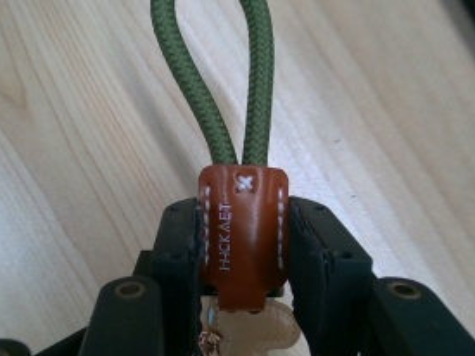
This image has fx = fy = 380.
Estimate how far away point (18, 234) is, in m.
0.154
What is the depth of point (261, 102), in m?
0.096
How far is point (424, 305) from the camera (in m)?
0.066
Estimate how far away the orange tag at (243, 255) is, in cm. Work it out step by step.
Actual span ≈ 3.6 cm
Endpoints: (243, 166), (243, 310)
Span in pixels = 310 - 166 = 144 px
Distance = focal length * actual span / span in pixels = 380 * 3.6 / 144 = 9.5 cm
